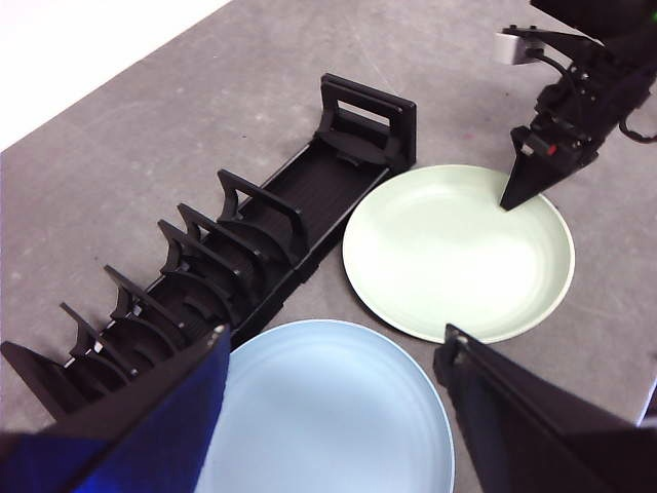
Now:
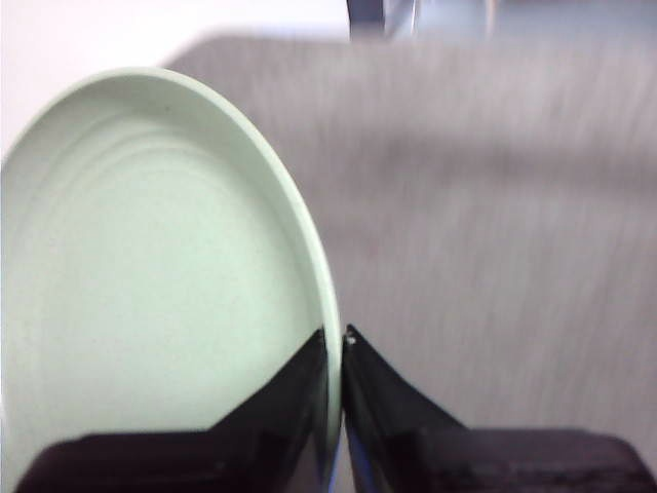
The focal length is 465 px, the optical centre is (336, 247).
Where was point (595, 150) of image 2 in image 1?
out of view
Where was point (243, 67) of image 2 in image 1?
out of view
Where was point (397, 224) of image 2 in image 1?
[492, 127]
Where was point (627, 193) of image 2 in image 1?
out of view
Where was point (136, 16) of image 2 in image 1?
out of view
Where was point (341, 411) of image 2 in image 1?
on the gripper
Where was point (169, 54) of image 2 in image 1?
out of view
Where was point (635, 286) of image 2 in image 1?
out of view
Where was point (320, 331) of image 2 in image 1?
on the gripper
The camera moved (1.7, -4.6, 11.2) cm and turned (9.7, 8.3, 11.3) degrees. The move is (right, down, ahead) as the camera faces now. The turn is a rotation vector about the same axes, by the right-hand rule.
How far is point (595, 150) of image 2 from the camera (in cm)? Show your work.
Same point in image 1: out of view, so can't triangulate
Depth ~ 48.8 cm
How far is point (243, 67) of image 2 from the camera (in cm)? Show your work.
Same point in image 1: out of view, so can't triangulate
Depth ~ 76.3 cm
